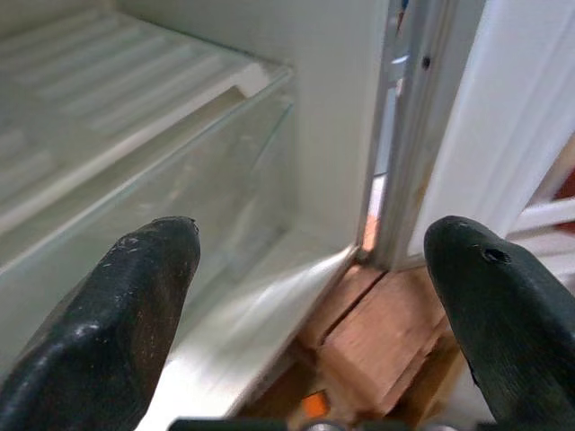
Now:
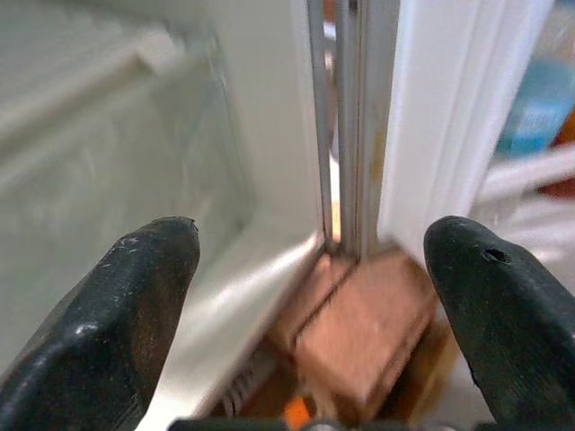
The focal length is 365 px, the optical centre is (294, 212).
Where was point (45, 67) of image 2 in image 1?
[160, 92]
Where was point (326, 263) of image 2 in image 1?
[356, 272]
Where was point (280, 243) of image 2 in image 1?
[317, 251]
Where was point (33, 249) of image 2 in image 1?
hidden
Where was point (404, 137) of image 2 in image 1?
[452, 173]
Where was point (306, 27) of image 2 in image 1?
[380, 72]
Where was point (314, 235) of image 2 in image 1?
[349, 246]
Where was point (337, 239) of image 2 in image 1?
[367, 250]
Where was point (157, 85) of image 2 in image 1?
[243, 110]
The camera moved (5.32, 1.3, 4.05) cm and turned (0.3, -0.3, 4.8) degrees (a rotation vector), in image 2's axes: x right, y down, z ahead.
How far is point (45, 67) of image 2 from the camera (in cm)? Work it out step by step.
Same point in image 1: (160, 92)
Lens distortion: small
With the camera's turn undone = (160, 92) rotated by (-0.3, 0.3, -4.8) degrees = (153, 106)
Shift in x = 153 - 45 = 108 px
Pixels from centre = 153 - 294 = -141 px
Depth = (focal length * move right - pixels from centre * move ahead) / shift = (365 * 5.32 - (-141) * 4.05) / 108 = (1941.8 - (-571.05)) / 108 = 2512.85 / 108 = 23.3 cm
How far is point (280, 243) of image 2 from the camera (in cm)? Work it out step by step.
Same point in image 1: (317, 251)
Lens distortion: small
With the camera's turn undone = (317, 251) rotated by (-0.3, 0.3, -4.8) degrees = (322, 251)
Shift in x = 322 - 280 = 42 px
Pixels from centre = 322 - 294 = 28 px
Depth = (focal length * move right - pixels from centre * move ahead) / shift = (365 * 5.32 - 28 * 4.05) / 42 = (1941.8 - 113.4) / 42 = 1828.4 / 42 = 43.5 cm
